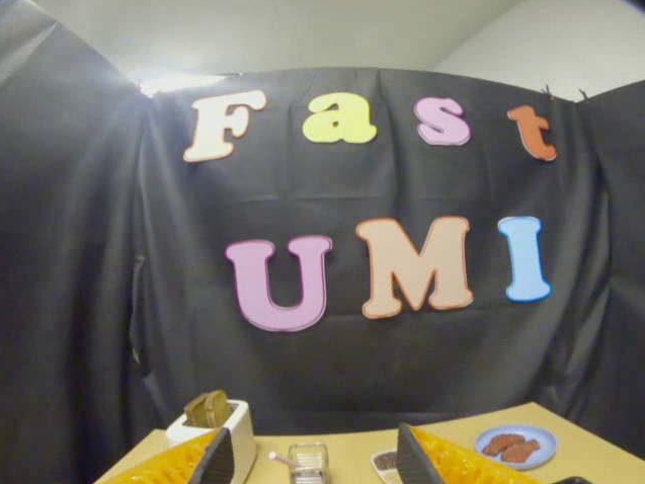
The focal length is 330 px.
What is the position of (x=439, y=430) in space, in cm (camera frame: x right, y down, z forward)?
(28.7, 50.2, 63.2)

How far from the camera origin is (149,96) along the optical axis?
1.070 m

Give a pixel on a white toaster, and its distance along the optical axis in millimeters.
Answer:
(243, 441), 508 millimeters

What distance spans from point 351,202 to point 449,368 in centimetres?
63.6

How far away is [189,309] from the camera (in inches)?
35.66

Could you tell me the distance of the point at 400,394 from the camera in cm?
84.6

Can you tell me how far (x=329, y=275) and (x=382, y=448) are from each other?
54.1 centimetres

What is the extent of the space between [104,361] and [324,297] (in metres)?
0.685

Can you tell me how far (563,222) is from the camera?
3.303 ft

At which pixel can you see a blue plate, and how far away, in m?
[517, 445], 0.493 m

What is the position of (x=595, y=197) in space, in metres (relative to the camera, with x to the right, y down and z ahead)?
(1.125, -0.286, 1.033)

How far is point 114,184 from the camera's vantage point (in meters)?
0.914

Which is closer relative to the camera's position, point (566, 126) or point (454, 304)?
point (454, 304)

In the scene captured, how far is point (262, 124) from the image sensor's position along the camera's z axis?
1.063 meters

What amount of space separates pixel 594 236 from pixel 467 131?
689mm

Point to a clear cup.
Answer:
[310, 470]

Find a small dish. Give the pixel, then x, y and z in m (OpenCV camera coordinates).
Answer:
(386, 463), at (0.130, 0.491, 0.506)

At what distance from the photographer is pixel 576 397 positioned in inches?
32.45

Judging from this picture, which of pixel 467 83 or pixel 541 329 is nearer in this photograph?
pixel 541 329

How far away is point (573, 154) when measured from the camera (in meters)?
1.100

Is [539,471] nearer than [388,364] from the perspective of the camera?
Yes
